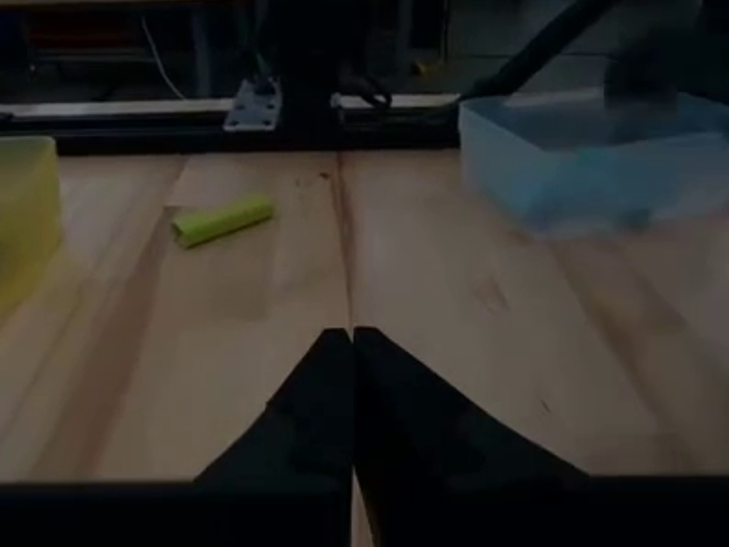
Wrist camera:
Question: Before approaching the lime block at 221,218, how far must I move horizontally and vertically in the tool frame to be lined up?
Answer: left 6.6 centimetres, then down 6.6 centimetres

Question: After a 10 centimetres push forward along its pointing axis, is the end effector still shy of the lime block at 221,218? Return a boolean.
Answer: true

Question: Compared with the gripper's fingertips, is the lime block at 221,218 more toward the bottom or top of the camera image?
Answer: top

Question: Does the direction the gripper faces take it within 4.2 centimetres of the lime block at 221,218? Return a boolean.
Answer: false

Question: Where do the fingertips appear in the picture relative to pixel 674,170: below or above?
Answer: below

